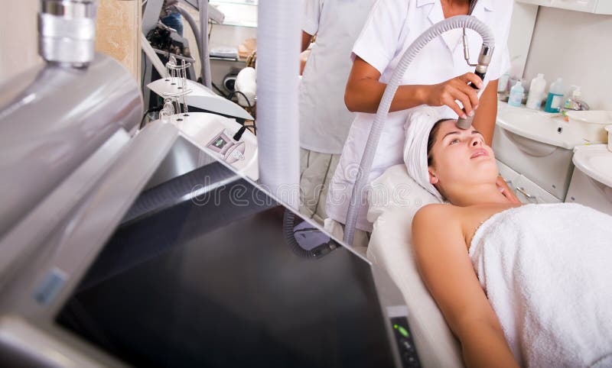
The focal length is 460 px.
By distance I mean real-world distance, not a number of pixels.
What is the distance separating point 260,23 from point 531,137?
2.07 meters

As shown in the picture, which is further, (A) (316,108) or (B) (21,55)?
(A) (316,108)

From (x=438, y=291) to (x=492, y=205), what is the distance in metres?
0.40

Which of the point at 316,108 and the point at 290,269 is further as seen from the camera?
the point at 316,108

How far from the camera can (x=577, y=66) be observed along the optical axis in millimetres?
2664

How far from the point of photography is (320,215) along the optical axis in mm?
2193

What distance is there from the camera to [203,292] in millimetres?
466

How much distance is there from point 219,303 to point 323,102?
1641mm

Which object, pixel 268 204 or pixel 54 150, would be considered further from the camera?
pixel 268 204

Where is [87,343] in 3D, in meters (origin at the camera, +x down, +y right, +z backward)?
(0.11, -0.15, -0.31)

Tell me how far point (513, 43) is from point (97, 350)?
3274 mm

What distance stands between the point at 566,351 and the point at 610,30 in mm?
2211

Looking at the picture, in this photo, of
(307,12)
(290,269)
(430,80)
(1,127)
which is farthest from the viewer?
(307,12)

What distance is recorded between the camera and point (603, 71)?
2.50 meters

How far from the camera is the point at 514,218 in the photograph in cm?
115

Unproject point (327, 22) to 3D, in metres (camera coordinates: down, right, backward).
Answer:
(-0.67, 0.09, -1.91)

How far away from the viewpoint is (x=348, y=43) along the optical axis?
1905mm

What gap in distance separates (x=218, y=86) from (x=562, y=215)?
10.3ft

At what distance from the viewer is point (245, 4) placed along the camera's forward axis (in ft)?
12.3

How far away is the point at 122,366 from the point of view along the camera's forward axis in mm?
321

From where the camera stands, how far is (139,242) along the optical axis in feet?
1.52

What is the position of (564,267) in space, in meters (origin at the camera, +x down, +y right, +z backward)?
(0.19, 0.58, -1.04)

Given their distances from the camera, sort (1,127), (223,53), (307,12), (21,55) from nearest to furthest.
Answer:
(1,127) < (21,55) < (307,12) < (223,53)
